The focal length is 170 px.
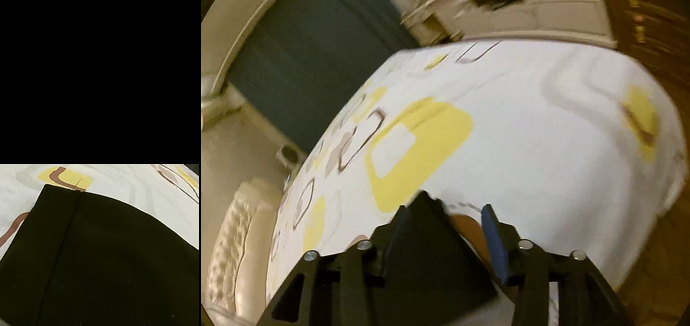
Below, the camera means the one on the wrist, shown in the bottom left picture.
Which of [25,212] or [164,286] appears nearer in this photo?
[164,286]

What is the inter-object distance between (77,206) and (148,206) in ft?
0.58

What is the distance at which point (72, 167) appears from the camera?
30.7 centimetres

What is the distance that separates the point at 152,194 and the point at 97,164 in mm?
140

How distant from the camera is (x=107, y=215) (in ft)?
0.60

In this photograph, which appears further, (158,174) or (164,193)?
(158,174)

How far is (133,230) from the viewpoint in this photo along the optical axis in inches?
7.27

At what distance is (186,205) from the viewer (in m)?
0.44

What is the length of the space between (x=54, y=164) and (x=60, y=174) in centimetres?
4.3

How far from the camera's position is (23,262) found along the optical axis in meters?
0.12

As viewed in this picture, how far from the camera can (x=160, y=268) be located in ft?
0.56

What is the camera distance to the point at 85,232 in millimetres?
163

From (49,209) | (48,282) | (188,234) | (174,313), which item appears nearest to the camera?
(48,282)

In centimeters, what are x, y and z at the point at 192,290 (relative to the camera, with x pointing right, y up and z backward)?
(11.5, -4.8, -17.7)

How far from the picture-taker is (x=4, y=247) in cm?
14.3

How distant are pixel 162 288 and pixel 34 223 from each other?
0.461 feet

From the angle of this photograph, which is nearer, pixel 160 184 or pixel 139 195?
pixel 139 195

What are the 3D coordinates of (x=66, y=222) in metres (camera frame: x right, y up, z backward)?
(-0.032, 0.023, -0.163)

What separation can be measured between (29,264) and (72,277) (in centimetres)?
3.6

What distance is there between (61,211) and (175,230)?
217 mm

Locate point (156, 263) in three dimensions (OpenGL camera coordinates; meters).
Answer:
(0.061, -0.017, -0.171)

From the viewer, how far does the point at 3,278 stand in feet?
0.35

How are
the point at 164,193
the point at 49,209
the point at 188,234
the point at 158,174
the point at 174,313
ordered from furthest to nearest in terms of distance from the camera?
the point at 158,174 → the point at 164,193 → the point at 188,234 → the point at 49,209 → the point at 174,313
